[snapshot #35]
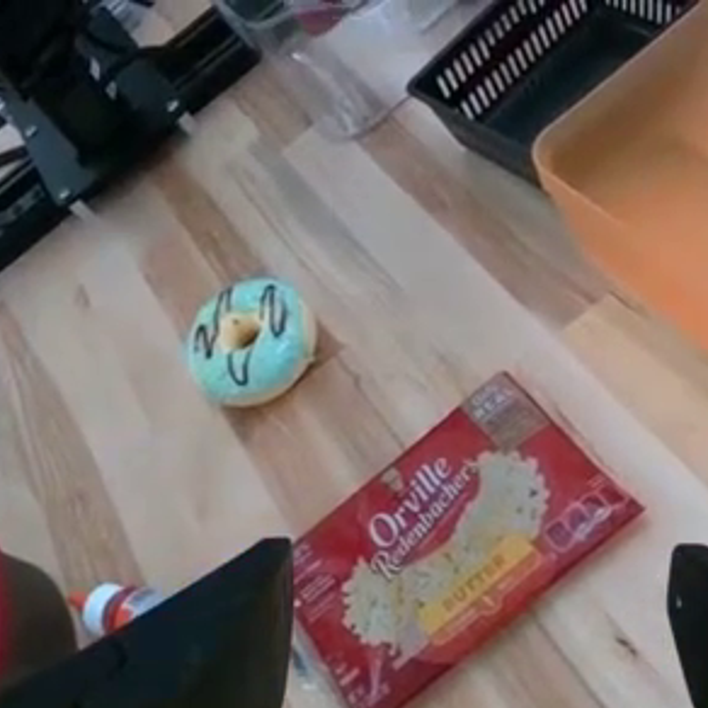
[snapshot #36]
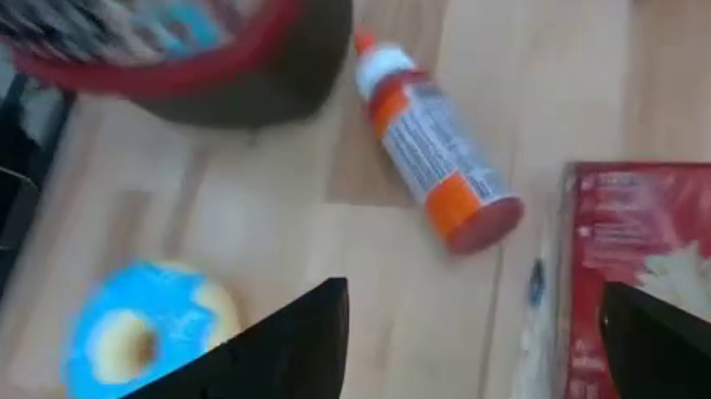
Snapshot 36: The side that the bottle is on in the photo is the right.
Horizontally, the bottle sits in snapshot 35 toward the left.
